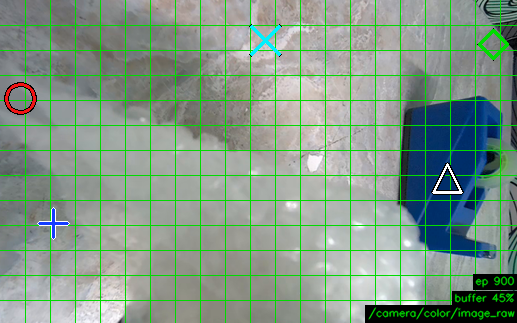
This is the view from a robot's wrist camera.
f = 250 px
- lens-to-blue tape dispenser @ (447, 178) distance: 0.290 m
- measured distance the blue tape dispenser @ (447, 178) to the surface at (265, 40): 0.232 m
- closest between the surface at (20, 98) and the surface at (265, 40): the surface at (20, 98)
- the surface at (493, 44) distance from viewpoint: 0.536 m
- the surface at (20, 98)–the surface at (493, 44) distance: 0.713 m
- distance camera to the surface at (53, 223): 0.111 m
